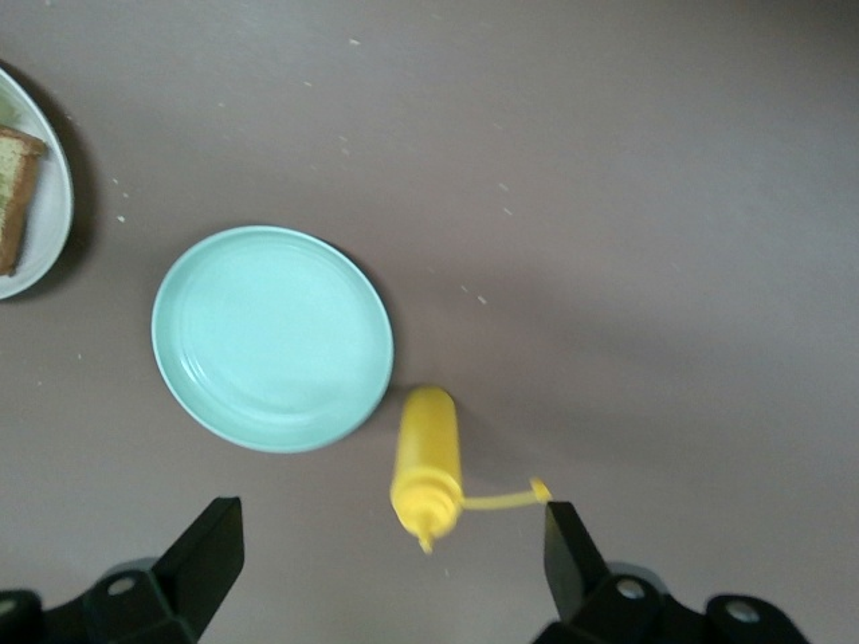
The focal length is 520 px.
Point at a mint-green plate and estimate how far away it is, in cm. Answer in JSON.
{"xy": [273, 341], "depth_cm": 45.2}
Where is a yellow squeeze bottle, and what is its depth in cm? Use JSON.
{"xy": [427, 499], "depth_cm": 32.9}
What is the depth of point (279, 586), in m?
0.54
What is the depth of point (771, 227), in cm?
43.3
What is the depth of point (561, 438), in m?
0.49
